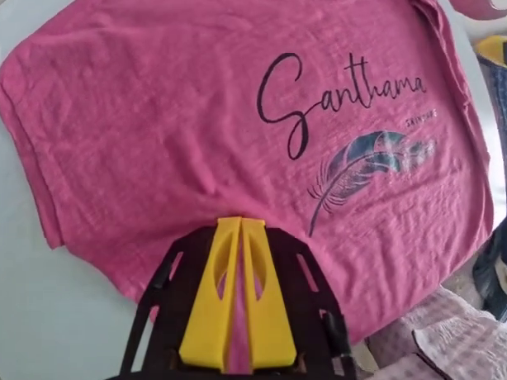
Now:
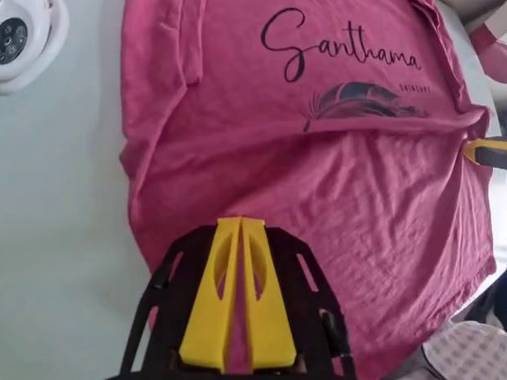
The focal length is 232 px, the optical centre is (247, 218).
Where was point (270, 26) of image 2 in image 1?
[265, 88]
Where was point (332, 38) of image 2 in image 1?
[334, 85]
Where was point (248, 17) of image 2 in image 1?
[238, 80]
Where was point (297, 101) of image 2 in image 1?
[304, 179]
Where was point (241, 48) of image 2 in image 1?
[236, 127]
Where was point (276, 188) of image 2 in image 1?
hidden
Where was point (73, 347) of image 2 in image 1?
out of view
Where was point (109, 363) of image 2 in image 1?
out of view
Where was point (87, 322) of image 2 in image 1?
out of view
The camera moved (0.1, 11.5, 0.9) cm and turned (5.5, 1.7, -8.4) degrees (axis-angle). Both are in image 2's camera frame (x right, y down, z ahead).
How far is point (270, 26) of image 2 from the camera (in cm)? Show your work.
Match in image 1: (265, 88)
Lens distortion: too large to triangulate
Depth by eye ≈ 21.2 cm
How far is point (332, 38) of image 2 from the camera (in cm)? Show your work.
Match in image 1: (334, 85)
Lens distortion: too large to triangulate
Depth by eye ≈ 22.6 cm
